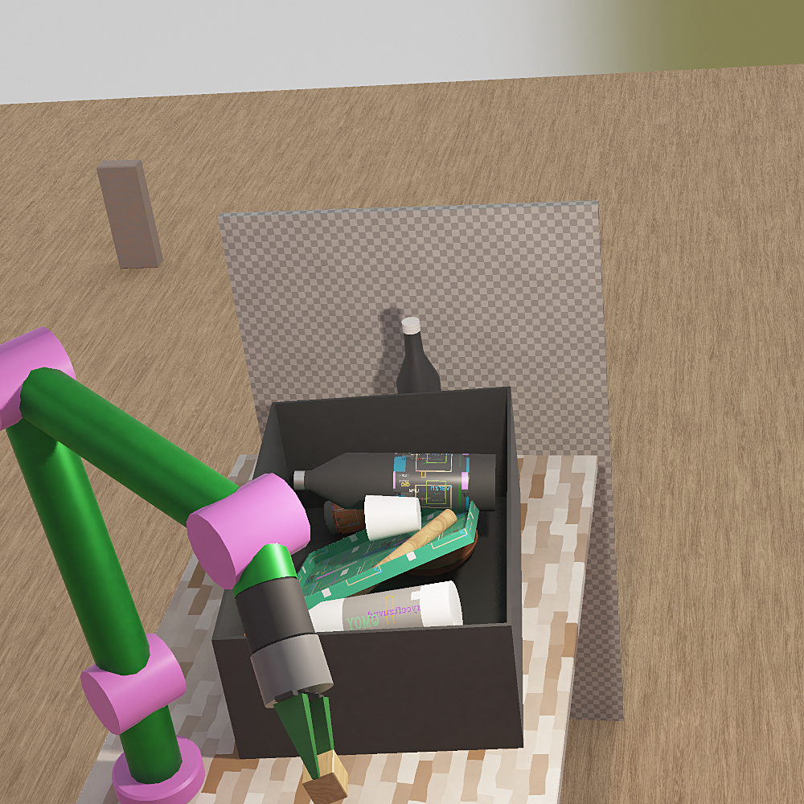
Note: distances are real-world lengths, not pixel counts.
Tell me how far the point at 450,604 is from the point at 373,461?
13.77 inches

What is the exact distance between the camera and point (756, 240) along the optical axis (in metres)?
5.016

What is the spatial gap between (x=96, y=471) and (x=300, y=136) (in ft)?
8.181

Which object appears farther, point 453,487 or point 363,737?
point 453,487

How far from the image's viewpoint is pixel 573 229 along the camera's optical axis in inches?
101.89

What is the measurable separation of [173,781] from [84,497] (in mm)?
442

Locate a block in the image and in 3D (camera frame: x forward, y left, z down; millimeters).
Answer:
(327, 781), at (1572, 78, 400)

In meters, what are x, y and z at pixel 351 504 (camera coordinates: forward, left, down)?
(2.286, 0.077, 0.157)

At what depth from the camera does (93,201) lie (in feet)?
19.621

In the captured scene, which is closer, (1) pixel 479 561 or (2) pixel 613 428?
(1) pixel 479 561

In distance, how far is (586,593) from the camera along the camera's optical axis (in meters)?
3.014

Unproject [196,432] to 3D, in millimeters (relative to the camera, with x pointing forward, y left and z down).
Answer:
(4382, 604, 91)

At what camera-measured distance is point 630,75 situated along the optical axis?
6.487m

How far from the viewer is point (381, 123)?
6.348 metres

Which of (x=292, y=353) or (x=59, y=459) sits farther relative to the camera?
(x=292, y=353)

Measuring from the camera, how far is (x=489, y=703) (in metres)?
2.016

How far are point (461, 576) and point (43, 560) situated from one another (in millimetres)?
1859

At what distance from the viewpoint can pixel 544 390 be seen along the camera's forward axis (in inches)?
109.18

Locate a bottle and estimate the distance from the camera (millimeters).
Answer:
(405, 479), 2265 millimeters
